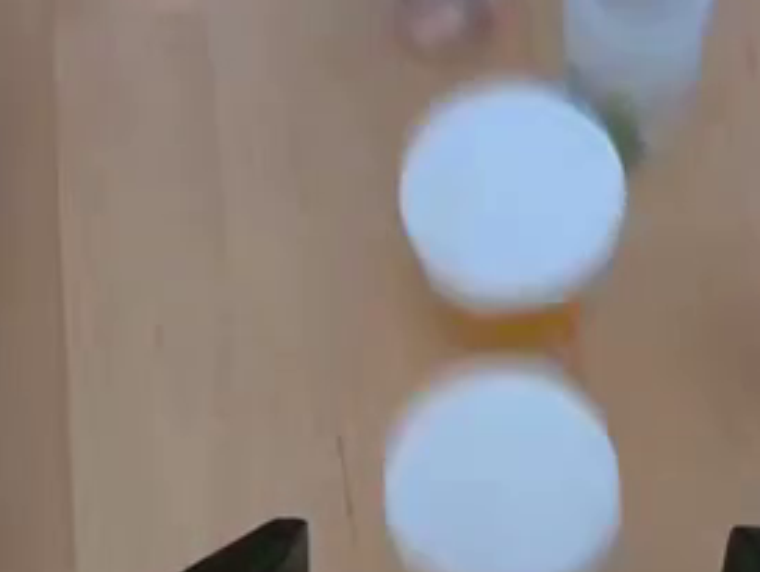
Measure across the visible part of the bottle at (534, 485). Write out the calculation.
Physical span ~ 4.7 cm
Endpoints: (384, 485), (617, 485)
Span in the image = 617 - 384 = 233 px
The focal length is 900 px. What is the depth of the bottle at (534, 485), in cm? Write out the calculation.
Depth = focal length * physical span / span in the image = 900 * 4.7 / 233 = 18.2 cm
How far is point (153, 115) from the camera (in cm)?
27.1
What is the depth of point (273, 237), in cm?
26.2
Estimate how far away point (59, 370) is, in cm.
25.8
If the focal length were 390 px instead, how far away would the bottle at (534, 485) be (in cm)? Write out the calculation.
Depth = focal length * physical span / span in the image = 390 * 4.7 / 233 = 7.9 cm
